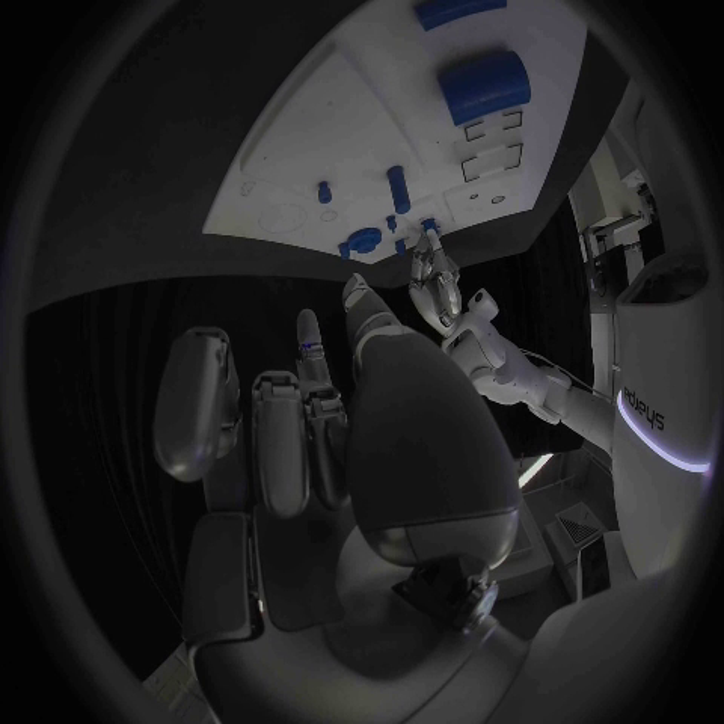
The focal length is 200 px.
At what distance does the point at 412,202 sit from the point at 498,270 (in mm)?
1456

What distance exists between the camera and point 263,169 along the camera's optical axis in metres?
0.127

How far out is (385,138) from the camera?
12.6 centimetres

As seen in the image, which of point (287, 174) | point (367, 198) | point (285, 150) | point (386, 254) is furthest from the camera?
point (386, 254)

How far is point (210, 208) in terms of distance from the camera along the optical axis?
6.39 inches

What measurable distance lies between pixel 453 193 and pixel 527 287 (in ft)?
4.781

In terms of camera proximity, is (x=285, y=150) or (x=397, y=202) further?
(x=397, y=202)

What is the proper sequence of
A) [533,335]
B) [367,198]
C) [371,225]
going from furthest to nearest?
[533,335], [371,225], [367,198]

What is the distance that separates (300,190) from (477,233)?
42.1 cm

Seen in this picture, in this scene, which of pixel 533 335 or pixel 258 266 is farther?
pixel 533 335

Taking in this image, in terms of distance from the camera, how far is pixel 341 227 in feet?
0.934

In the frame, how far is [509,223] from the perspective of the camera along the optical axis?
34.4 centimetres

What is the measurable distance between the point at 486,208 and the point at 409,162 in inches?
8.11

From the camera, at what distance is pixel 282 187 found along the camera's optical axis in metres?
0.156

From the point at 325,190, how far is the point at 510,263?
1640 millimetres

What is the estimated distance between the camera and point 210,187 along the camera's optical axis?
0.139 m

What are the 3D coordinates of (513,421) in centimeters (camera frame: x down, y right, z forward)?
(42.7, 135.6, 141.2)

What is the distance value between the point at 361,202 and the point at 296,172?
0.110m

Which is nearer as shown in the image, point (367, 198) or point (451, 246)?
point (367, 198)

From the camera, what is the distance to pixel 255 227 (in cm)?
21.9

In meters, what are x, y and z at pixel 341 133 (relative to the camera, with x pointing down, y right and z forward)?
(-0.137, -0.012, 0.116)

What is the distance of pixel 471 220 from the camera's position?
12.42 inches

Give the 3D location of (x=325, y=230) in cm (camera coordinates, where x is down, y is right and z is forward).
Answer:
(-15.7, -4.8, 28.0)
